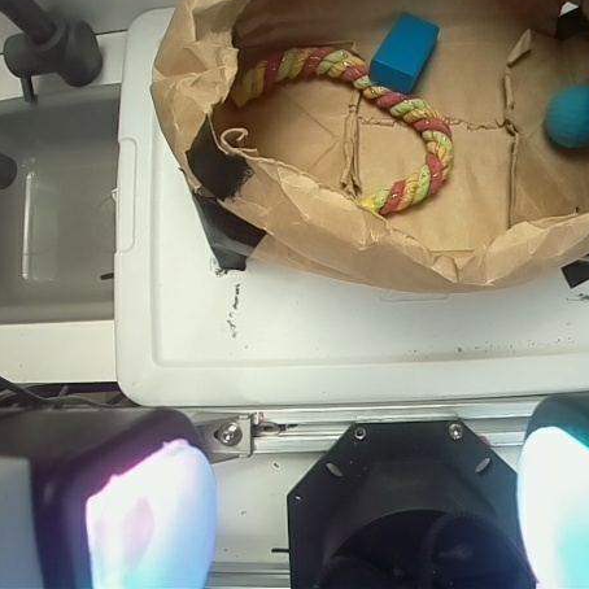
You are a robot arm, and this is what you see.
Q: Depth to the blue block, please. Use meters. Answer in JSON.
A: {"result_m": 0.272}
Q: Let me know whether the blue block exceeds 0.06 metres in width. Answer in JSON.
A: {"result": false}
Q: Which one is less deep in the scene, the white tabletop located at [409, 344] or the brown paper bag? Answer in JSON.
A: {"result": "brown paper bag"}
